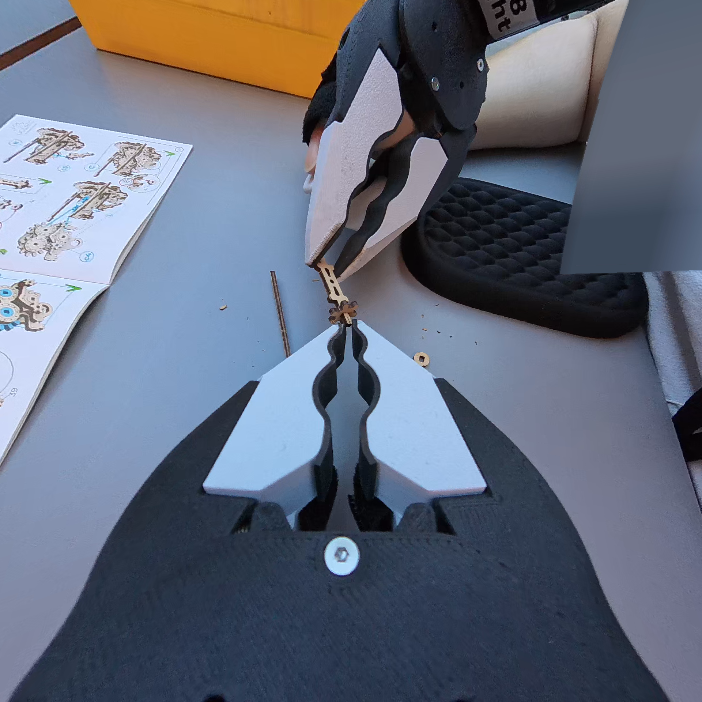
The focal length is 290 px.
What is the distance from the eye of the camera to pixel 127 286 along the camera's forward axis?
0.603 ft

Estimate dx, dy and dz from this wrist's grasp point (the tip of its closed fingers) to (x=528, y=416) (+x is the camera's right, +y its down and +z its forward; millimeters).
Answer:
(107, 54, 24)

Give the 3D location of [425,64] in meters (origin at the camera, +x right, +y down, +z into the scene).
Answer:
(0.037, -0.144, 0.148)

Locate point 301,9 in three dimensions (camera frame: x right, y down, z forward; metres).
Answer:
(-0.042, -0.288, 0.249)

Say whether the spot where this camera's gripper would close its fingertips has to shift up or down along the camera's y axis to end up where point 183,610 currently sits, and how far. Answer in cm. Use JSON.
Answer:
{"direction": "down", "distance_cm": 5.3}

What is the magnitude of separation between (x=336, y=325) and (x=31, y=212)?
0.234 m

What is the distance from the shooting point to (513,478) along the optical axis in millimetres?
66

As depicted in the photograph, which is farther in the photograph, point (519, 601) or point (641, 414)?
point (641, 414)

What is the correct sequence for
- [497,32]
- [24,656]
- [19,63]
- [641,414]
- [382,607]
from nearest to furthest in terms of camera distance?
[382,607]
[24,656]
[497,32]
[641,414]
[19,63]

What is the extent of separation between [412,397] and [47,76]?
0.444m

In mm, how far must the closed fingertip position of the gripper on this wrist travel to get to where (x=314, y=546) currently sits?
112

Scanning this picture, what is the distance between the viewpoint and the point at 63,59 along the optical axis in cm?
28.9

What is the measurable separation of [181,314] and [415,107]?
0.182m

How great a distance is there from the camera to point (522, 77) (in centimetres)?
26.3

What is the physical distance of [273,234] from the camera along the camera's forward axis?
0.717ft

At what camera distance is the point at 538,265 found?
0.699ft

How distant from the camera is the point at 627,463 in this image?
17.1 centimetres

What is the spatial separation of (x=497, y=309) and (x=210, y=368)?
0.623 ft

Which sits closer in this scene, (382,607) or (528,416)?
(382,607)

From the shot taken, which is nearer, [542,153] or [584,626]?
[584,626]

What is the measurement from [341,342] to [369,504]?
83 mm

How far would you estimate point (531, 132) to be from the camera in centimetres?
29.1

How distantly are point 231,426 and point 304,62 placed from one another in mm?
359

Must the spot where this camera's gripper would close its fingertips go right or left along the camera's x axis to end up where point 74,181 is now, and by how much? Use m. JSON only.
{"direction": "left", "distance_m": 0.203}

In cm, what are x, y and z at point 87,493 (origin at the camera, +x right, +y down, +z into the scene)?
(-11.9, 6.4, 13.3)

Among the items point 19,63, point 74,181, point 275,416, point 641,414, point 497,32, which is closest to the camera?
point 275,416

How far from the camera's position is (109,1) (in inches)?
10.50
